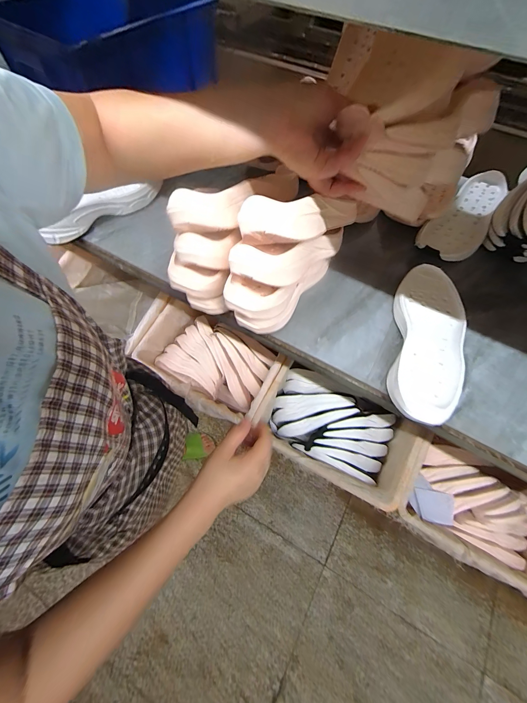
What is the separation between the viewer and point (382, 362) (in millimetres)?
433

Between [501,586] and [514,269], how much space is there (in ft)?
4.156

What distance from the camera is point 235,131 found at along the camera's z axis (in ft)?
0.845

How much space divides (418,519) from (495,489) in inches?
10.52

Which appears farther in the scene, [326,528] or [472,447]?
[326,528]

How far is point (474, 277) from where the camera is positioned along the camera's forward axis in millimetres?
502

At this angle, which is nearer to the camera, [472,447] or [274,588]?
[472,447]

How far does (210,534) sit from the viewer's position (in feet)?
3.608

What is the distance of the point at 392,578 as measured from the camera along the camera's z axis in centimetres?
104.3

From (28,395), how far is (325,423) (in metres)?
0.785

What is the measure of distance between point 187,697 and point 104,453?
115.7 cm

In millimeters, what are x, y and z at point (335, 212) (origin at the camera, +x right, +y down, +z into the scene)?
(98, -190, 369)

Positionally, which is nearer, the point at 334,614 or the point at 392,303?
the point at 392,303

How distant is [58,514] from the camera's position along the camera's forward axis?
0.207 meters

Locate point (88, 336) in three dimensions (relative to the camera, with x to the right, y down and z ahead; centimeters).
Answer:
(-16.0, -1.3, 24.7)

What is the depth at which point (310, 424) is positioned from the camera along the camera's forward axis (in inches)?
34.67

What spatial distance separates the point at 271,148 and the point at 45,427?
1.009 ft

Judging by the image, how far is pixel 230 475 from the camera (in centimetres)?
32.0

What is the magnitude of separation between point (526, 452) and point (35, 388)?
579 millimetres

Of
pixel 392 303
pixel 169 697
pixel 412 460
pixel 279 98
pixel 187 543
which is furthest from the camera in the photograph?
pixel 169 697

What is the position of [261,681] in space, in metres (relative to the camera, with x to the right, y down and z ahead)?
(-0.008, 1.074, 0.881)

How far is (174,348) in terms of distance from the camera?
1.021 m

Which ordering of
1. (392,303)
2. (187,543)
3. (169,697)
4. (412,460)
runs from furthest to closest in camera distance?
(169,697), (412,460), (392,303), (187,543)
